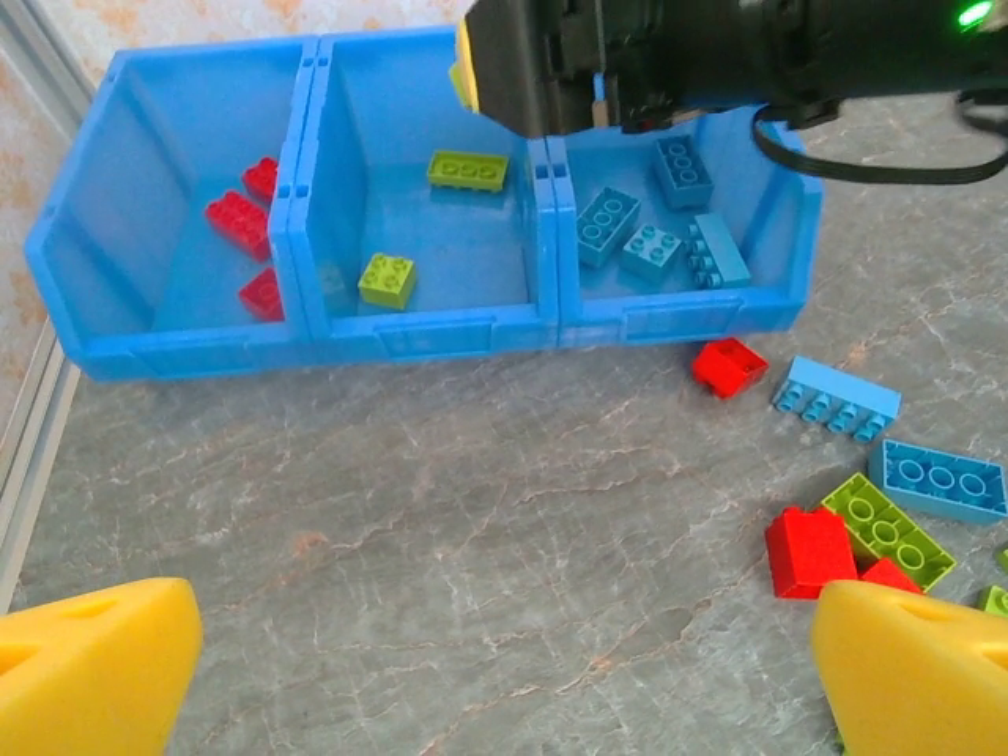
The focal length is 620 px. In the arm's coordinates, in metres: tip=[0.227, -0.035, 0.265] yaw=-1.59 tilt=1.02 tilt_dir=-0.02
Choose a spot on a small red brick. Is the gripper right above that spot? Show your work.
Small red brick: pixel (728, 366)
Where the gripper would land: (512, 725)
Offset right in the image ≈ 0.136 m
Offset up in the image ≈ 0.191 m
Image right, in the arm's axes = (cos(yaw), sin(yaw)) = (cos(-1.59), sin(-1.59)) = (-0.019, -1.000)
Image up, in the arm's axes = (-sin(yaw), cos(yaw)) = (1.000, -0.019)
Move = offset right × image right + offset up × image up = 0.136 × (-0.019, -1.000) + 0.191 × (1.000, -0.019) = (0.188, -0.140) m
Target = tip + move = (0.227, -0.035) + (0.188, -0.140) = (0.415, -0.175) m
Length of the move = √(0.188² + (-0.140)²) = 0.234 m
Lined up (within 0.02 m)? 0.234 ≥ 0.02, so no
